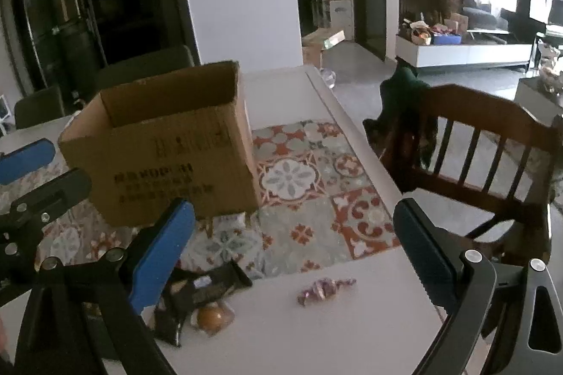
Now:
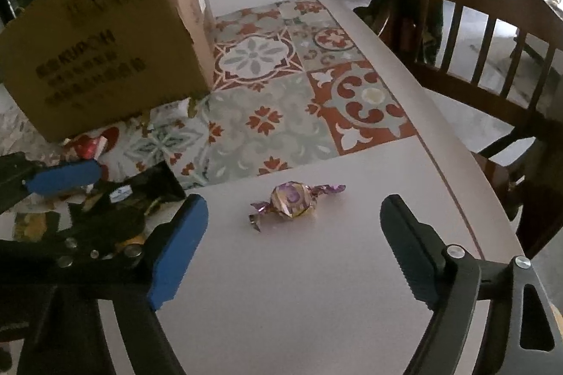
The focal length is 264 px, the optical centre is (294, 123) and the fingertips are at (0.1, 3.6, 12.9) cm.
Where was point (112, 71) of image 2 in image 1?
[187, 189]
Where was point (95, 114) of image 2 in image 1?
[160, 213]
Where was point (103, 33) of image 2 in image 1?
[184, 165]
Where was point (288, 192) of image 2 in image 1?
[322, 284]
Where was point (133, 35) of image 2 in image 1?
[209, 170]
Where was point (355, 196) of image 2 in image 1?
[362, 286]
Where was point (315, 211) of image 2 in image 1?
[337, 296]
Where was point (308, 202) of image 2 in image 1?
[335, 290]
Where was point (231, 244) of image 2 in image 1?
[286, 314]
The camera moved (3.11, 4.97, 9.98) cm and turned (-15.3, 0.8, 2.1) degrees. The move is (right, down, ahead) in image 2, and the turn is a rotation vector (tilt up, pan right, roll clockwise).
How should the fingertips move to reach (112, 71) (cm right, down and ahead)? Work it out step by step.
In image 1: (187, 189)
Lens distortion: too large to triangulate
Estimated depth ≈ 18.3 cm
Right of the camera ≈ -15.4 cm
Down from the camera ≈ -4.5 cm
Offset = (right, down, depth) - fingertips = (-15.4, -4.5, 18.3) - (0.1, 3.6, 12.9) = (-15.5, -8.1, 5.4) cm
Between the fingers? no
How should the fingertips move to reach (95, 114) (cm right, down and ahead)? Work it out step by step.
In image 1: (160, 213)
Lens distortion: too large to triangulate
Estimated depth ≈ 20.8 cm
Right of the camera ≈ -19.8 cm
Down from the camera ≈ -0.9 cm
Offset = (right, down, depth) - fingertips = (-19.8, -0.9, 20.8) - (0.1, 3.6, 12.9) = (-19.9, -4.5, 7.9) cm
Between the fingers? no
